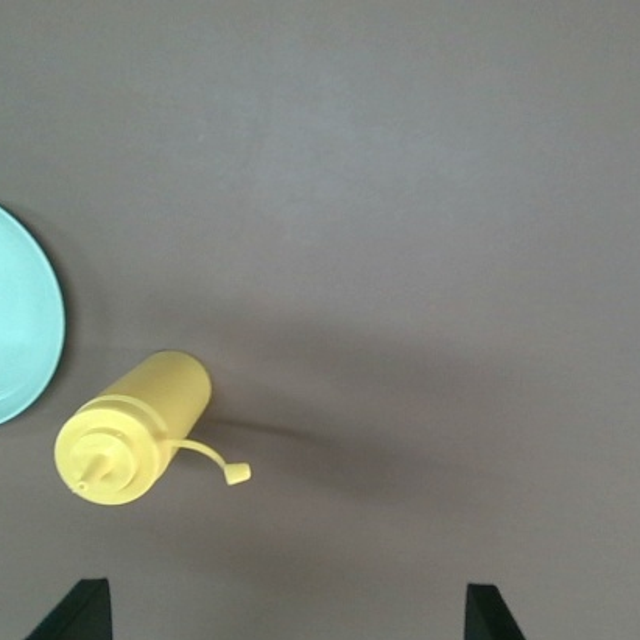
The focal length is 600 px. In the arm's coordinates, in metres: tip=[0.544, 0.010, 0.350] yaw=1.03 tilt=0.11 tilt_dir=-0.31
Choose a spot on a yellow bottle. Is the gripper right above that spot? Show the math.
Yellow bottle: at (126, 430)
Where the gripper would land: (306, 356)
Error right in the image ≈ -0.103 m
Error up in the image ≈ -0.012 m
Image right, in the arm's axes = (cos(yaw), sin(yaw)) = (cos(1.03), sin(1.03)) = (0.515, 0.857)
Image up, in the arm's axes = (-sin(yaw), cos(yaw)) = (-0.857, 0.515)
Move = error right × image right + error up × image up = -0.103 × (0.515, 0.857) + (-0.012) × (-0.857, 0.515) = (-0.043, -0.094) m
Target = tip + move = (0.544, 0.010) + (-0.043, -0.094) = (0.501, -0.084) m
Distance to move = √((-0.043)² + (-0.094)²) = 0.103 m
Lined up (within 0.02 m)? 0.103 ≥ 0.02, so no
